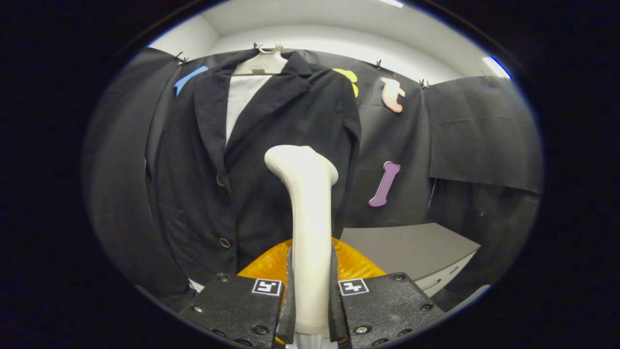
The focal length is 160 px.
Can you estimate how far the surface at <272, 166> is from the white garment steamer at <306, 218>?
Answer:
0.063 m
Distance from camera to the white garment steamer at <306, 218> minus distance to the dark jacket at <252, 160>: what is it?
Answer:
-0.111 m
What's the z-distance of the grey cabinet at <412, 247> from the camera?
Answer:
0.343 m
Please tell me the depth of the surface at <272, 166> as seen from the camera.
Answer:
0.140 m
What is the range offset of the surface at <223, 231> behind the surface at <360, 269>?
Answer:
0.126 m
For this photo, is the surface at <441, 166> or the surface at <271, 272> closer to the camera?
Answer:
The surface at <271, 272>
